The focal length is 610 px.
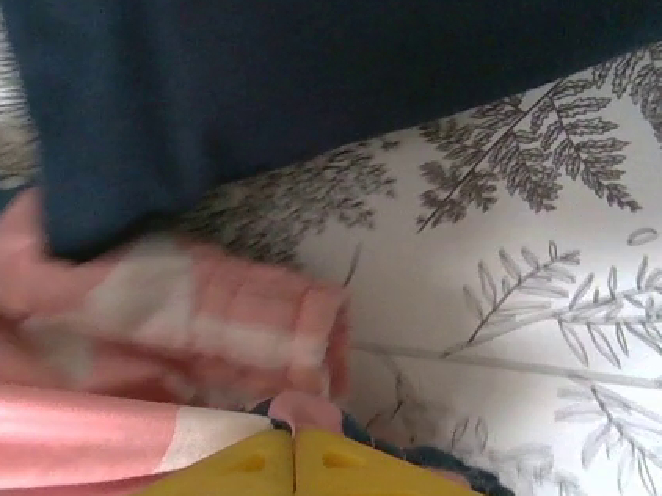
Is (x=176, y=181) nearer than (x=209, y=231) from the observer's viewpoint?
Yes

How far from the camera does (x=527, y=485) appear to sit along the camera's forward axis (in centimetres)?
13.1

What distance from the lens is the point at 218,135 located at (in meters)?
0.103

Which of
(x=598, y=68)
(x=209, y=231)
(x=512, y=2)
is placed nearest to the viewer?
(x=512, y=2)

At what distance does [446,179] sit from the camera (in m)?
0.126

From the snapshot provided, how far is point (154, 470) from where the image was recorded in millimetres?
104

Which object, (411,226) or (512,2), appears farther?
(411,226)

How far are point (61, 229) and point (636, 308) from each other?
11.2cm

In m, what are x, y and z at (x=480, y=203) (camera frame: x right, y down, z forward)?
(0.030, -0.009, 0.125)

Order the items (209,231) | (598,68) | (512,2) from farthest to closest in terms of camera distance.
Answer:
(209,231), (598,68), (512,2)

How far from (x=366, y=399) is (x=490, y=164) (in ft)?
0.186

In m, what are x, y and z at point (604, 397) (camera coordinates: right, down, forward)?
(0.053, 0.029, 0.124)

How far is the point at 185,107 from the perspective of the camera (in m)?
0.097

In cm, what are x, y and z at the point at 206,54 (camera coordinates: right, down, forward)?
(-2.0, -3.0, 9.4)

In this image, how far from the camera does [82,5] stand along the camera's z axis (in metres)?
0.102

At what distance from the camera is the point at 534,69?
10.2 centimetres

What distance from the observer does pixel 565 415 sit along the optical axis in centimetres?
12.7

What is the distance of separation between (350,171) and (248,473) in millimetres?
70

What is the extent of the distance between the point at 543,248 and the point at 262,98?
0.063 metres

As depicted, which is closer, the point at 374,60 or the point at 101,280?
the point at 374,60

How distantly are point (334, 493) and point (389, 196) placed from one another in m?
0.070

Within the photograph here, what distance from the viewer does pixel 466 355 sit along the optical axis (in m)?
0.130
